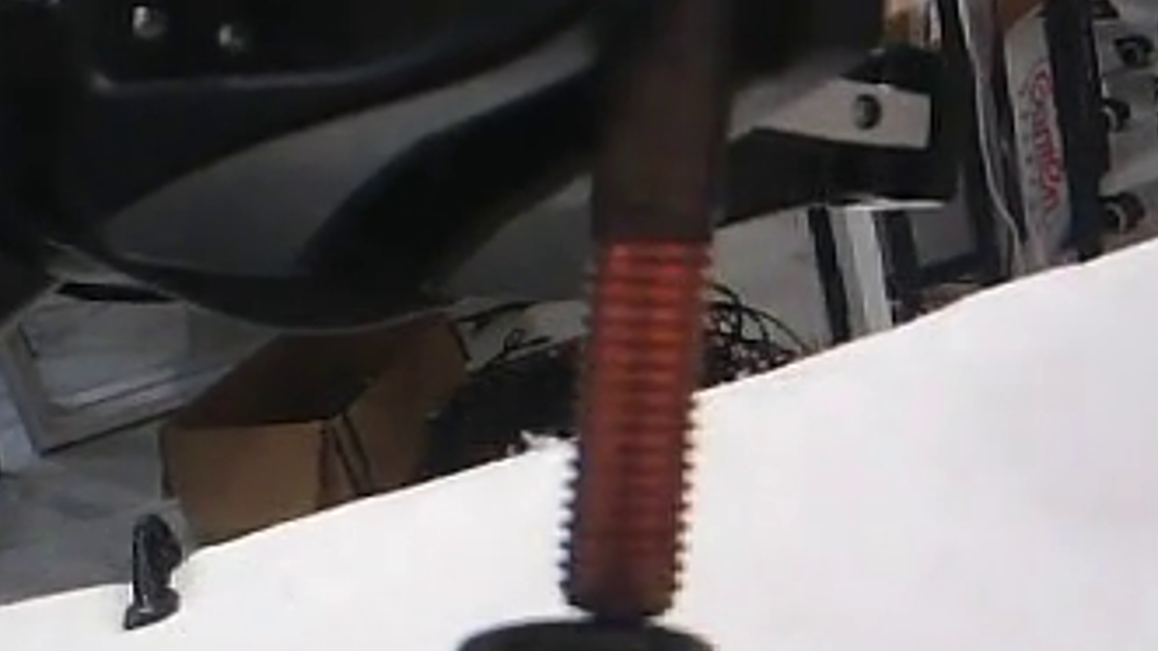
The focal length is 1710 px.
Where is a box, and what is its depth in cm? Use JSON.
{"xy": [320, 425], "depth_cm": 201.6}
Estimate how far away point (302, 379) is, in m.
2.260
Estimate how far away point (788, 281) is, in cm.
263.9
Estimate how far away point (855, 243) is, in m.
1.997
